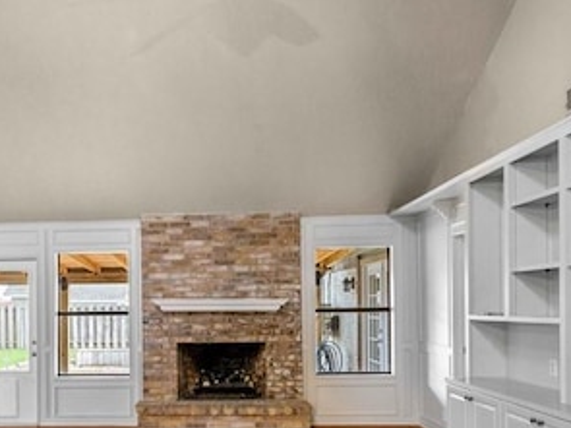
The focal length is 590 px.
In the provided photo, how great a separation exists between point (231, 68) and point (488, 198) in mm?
2303

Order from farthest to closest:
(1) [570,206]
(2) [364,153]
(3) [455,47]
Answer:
(2) [364,153]
(3) [455,47]
(1) [570,206]

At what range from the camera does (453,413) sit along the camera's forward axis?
4811 mm

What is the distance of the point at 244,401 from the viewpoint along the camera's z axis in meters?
6.18

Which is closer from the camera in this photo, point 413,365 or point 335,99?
point 335,99

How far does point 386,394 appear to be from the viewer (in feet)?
22.4

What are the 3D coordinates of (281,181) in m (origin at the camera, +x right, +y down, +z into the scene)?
(-0.08, -0.33, 6.41)

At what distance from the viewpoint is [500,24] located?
509 centimetres

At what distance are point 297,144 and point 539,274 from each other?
8.17 feet

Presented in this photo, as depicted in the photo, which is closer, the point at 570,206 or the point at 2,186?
the point at 570,206

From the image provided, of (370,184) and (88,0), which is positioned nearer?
(88,0)

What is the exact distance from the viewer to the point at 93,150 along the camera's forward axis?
569 cm

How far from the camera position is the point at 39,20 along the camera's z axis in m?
4.47

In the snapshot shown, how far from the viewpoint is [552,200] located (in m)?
4.38

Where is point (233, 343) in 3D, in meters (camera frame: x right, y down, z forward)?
(-0.62, 1.50, 6.67)

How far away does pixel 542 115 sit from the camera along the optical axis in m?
4.68

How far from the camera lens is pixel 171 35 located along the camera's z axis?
476 cm

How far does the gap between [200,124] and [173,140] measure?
0.33 meters

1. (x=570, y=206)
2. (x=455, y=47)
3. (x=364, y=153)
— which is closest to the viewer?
(x=570, y=206)

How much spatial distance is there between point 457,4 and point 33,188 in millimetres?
4308

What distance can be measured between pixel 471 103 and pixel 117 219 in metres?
3.83

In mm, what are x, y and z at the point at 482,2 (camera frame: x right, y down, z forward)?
(1407, -1544, 4920)

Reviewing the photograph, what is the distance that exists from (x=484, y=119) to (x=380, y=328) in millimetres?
2640
